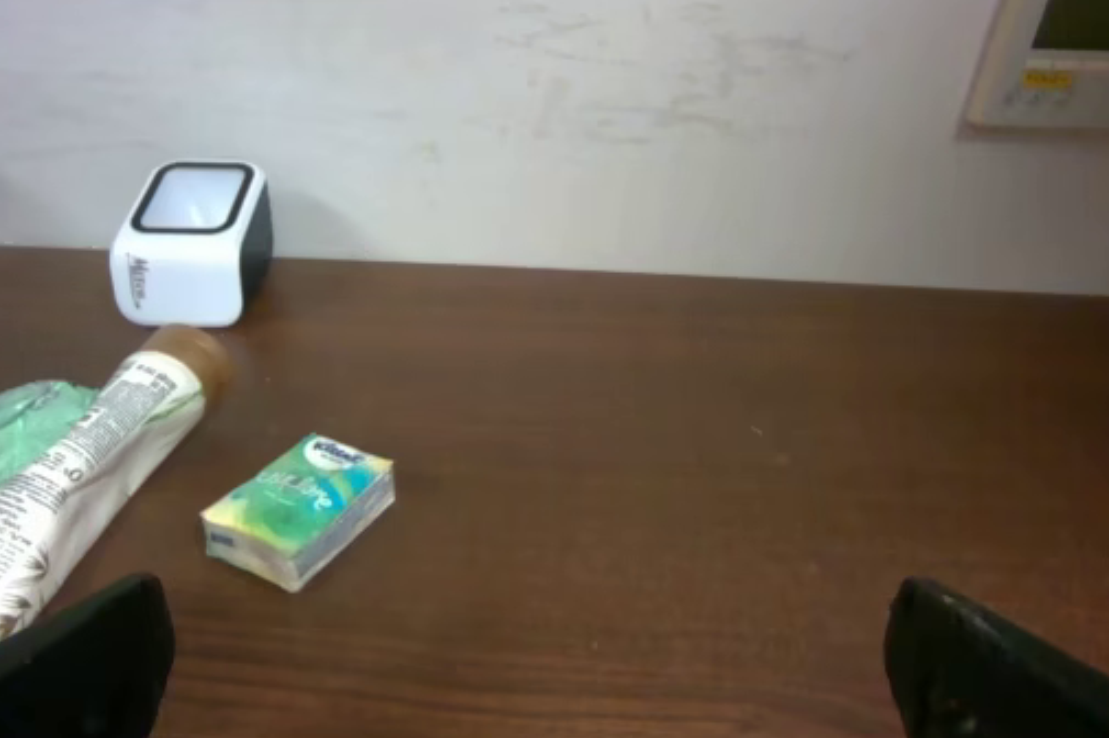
The white barcode scanner is the target; the vertical direction the green tissue pack needs to travel in the image is up.
With the white barcode scanner as reference, camera depth of the green tissue pack: closer.
